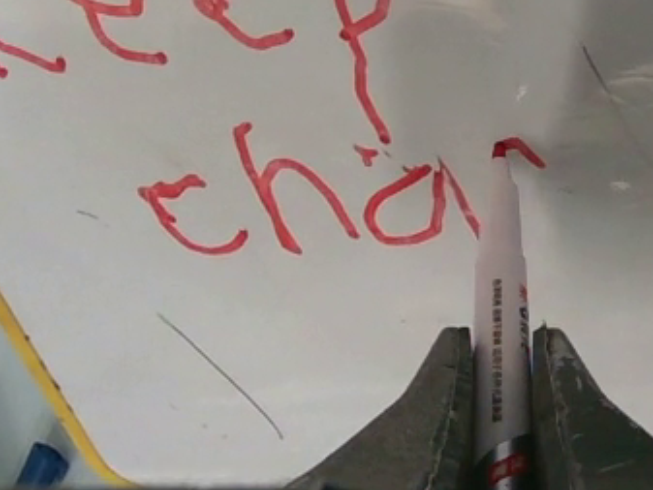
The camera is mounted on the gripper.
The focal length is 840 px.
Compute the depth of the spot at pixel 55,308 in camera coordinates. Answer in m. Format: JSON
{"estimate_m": 0.256}
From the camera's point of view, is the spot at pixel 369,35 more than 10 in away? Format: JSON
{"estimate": false}
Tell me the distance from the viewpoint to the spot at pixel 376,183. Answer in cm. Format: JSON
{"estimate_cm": 19.9}
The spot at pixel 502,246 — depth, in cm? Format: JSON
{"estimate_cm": 15.2}
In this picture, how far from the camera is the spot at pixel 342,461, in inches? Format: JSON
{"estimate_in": 3.5}
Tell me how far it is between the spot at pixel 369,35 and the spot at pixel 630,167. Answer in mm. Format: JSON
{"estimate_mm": 63}
